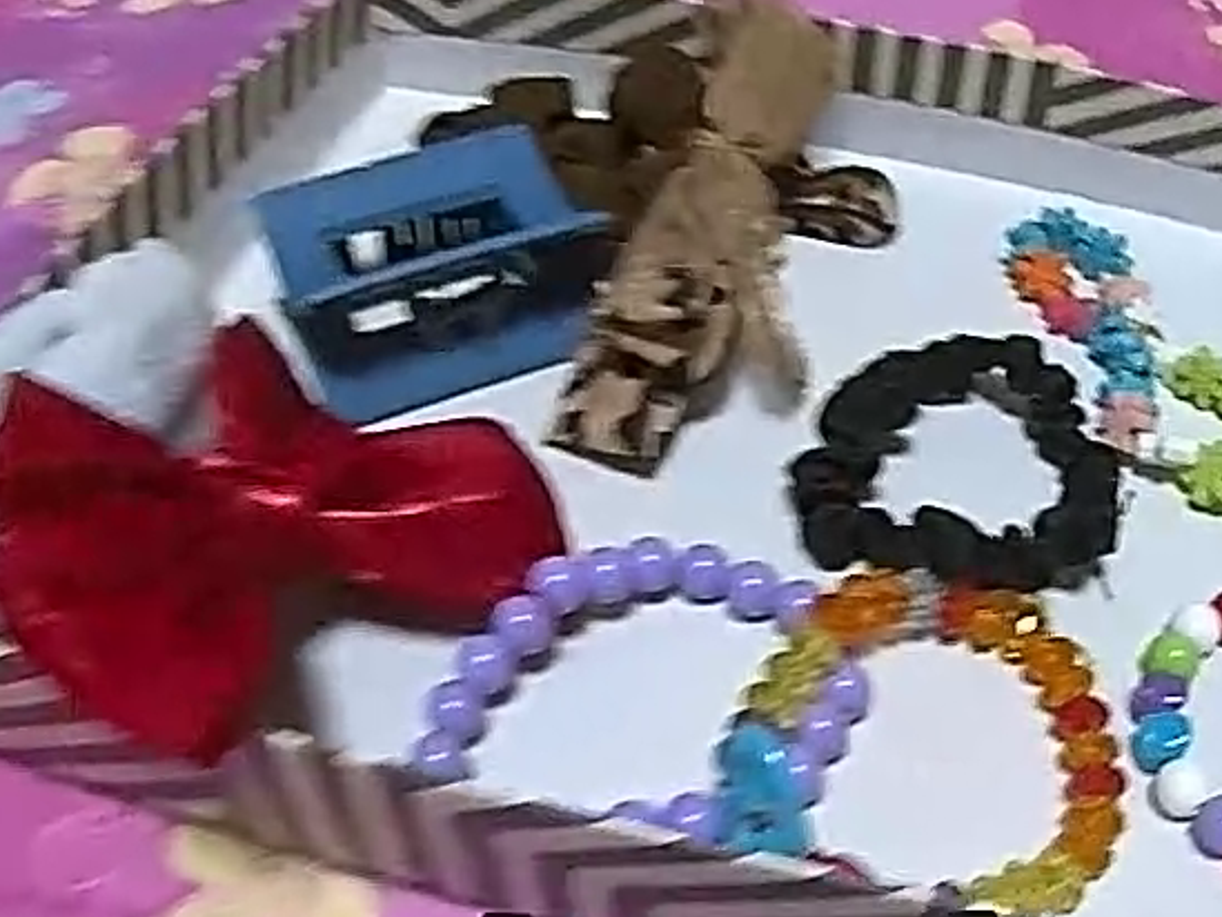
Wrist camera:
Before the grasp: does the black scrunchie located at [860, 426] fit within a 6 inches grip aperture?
yep

